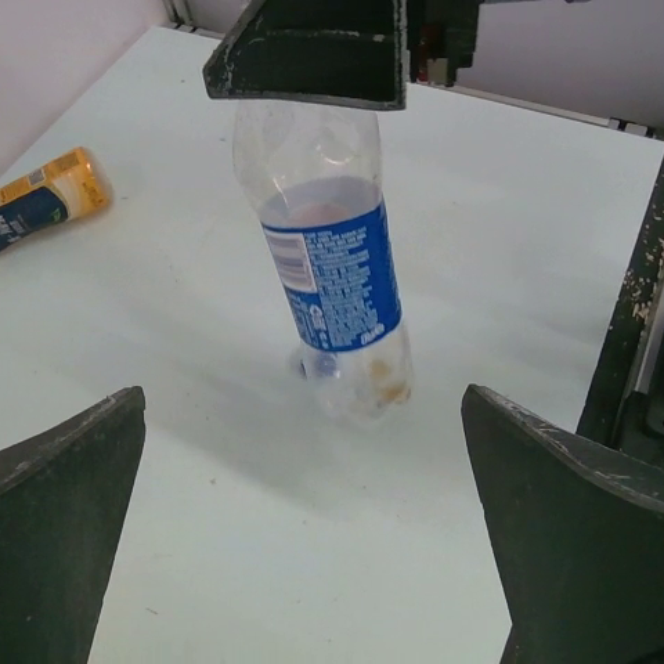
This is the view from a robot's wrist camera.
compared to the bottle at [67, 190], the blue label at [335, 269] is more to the right in this shot.
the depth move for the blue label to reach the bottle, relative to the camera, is farther
